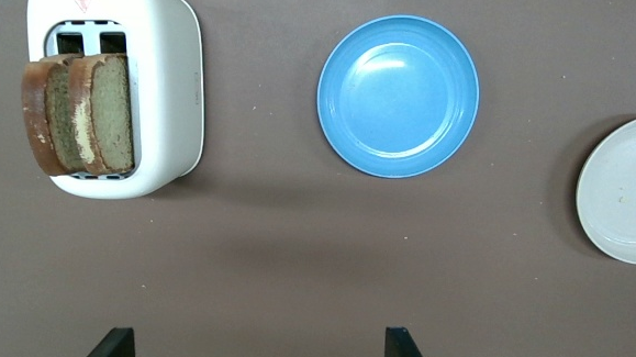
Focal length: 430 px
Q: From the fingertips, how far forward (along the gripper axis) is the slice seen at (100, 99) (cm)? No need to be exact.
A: 20 centimetres
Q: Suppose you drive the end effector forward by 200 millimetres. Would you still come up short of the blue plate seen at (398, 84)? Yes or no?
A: yes
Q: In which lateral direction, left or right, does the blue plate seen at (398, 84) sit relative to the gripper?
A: right
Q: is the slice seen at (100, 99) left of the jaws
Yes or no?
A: yes
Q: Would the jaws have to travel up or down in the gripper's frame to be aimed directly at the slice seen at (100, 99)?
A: up
